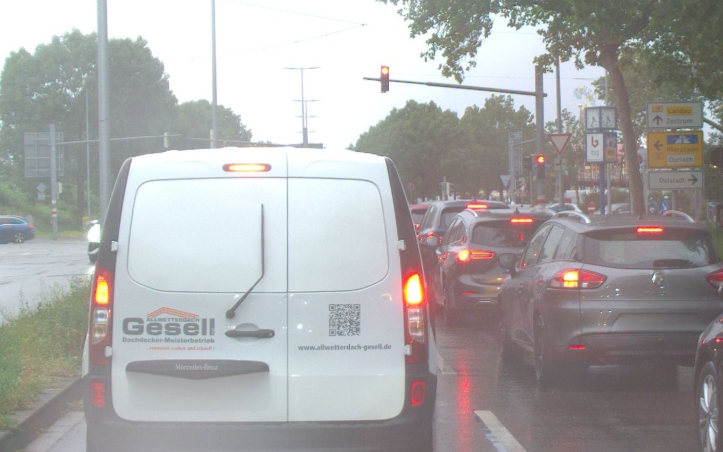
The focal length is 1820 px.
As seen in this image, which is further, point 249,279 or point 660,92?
point 660,92

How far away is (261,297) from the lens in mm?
8683

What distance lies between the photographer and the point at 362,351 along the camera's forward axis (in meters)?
8.69

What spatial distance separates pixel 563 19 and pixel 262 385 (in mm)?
50042

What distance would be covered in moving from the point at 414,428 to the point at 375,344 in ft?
1.47

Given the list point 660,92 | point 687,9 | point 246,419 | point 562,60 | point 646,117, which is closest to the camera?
point 246,419

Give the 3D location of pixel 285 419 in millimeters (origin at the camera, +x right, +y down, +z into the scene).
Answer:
(-363, 915, 8676)

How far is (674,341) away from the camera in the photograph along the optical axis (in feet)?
47.6

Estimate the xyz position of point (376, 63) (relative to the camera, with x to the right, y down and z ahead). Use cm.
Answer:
(7, -77, 869)

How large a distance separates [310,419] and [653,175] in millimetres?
39093

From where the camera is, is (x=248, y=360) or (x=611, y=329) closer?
(x=248, y=360)

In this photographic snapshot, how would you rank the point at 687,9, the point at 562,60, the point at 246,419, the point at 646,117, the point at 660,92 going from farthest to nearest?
the point at 562,60 → the point at 646,117 → the point at 660,92 → the point at 687,9 → the point at 246,419

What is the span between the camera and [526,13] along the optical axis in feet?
162

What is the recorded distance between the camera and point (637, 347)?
1453cm

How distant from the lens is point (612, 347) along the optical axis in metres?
14.6

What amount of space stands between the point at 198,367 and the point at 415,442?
3.60 feet

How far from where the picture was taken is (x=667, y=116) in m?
46.8

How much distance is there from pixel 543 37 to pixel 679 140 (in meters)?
4.34

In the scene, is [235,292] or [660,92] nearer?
[235,292]

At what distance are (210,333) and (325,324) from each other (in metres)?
0.55

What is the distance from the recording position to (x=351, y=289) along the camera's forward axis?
28.6ft

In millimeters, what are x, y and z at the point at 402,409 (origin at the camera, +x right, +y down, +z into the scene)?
(195, 874, 8740)

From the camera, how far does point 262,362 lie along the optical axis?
8.65m
